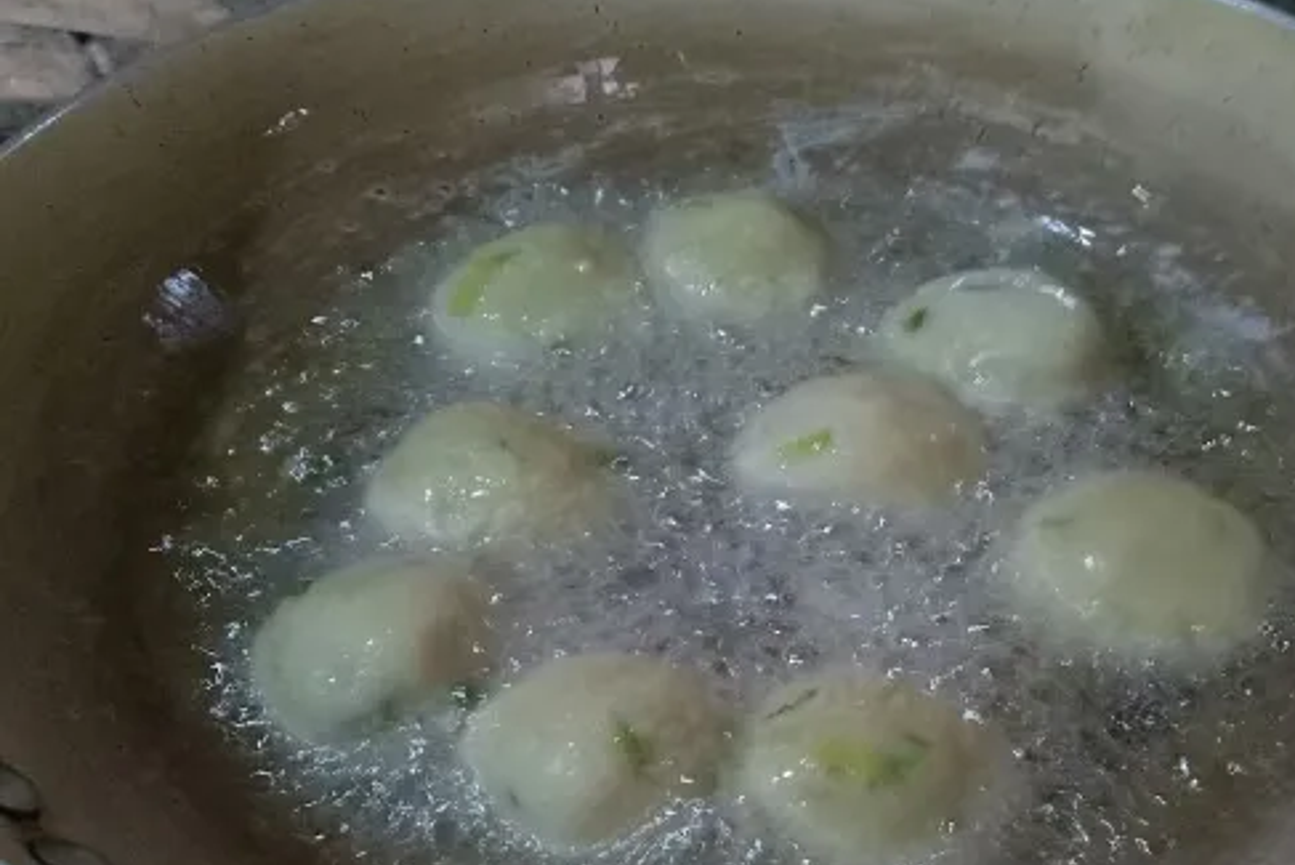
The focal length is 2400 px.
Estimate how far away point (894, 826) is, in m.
0.45
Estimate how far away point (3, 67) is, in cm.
64.5
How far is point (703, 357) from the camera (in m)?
0.54
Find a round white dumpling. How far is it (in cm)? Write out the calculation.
Pixel: (868, 770)
Opposite edges: (743, 751), (995, 789)
Apparent span = √((995 − 743)² + (789 − 751)²) = 255 px
Real span ≈ 4.8 cm
Depth = focal length × real span ÷ apparent span = 2400 × 4.8 ÷ 255 = 45.2 cm
